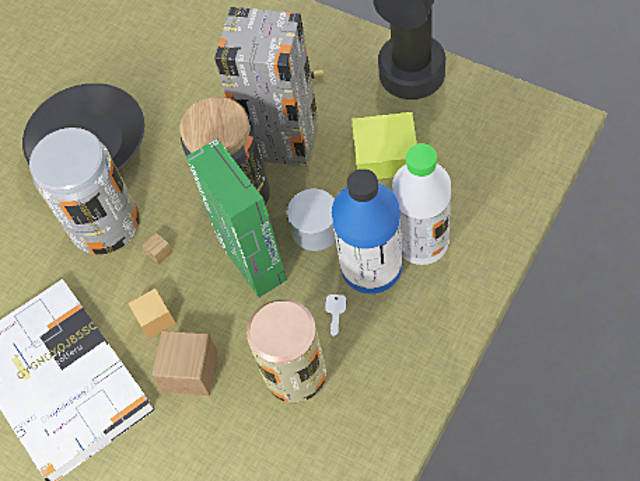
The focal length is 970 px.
Depth reading at the box @ [383, 142]? (in mm) Answer in a sentence. -> The camera is separated from the box @ [383, 142] by 1115 millimeters.
Depth estimate for the block @ [151, 313], please. (in mm) Answer in a sentence. -> The scene depth at the block @ [151, 313] is 1042 millimeters.
what's the real distance pixel [121, 370] to pixel [98, 90]
(in mm) Answer in a sentence. -> In the real scene, pixel [121, 370] and pixel [98, 90] are separated by 380 millimeters, point to point.
Looking at this photo, what's the depth of pixel [98, 90]? (in mm) Answer in a sentence. -> The camera sees pixel [98, 90] at a depth of 1215 millimeters.
